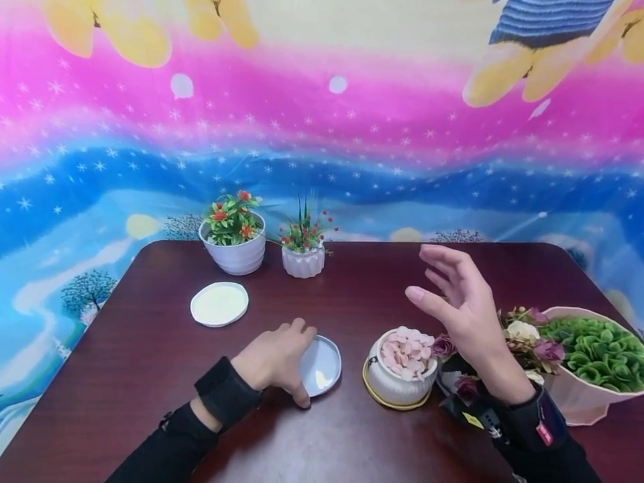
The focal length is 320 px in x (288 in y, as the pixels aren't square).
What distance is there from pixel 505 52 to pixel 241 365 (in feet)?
1.85

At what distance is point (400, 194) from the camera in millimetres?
660

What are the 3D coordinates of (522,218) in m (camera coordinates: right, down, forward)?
(0.446, -0.057, 0.702)

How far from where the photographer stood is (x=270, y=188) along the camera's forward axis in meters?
0.68

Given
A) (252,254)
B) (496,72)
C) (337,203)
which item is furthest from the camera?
(337,203)

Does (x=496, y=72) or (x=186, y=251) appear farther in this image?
(x=186, y=251)

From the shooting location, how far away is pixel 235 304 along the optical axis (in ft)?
1.94

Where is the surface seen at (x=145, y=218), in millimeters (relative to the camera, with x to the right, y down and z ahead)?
(-385, -56, 686)

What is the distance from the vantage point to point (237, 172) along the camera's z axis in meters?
0.63

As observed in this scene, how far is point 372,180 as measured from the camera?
24.87 inches

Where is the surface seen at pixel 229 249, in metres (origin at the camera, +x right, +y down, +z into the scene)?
(-0.175, 0.017, 0.595)

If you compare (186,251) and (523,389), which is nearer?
(523,389)

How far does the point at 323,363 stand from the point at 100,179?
1.768 ft

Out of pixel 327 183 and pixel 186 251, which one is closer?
pixel 327 183

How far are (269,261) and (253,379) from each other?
359 millimetres

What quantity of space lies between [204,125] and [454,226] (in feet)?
1.89

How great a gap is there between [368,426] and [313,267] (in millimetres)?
320

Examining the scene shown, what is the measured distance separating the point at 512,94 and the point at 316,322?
0.52m

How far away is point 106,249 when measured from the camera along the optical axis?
615 mm

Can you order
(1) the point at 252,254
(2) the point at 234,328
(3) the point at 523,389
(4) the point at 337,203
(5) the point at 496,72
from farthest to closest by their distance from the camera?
(4) the point at 337,203 > (1) the point at 252,254 > (2) the point at 234,328 > (5) the point at 496,72 > (3) the point at 523,389

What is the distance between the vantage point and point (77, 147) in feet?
1.75

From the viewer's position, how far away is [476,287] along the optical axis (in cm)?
32.2

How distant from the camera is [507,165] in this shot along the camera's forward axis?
0.63 m
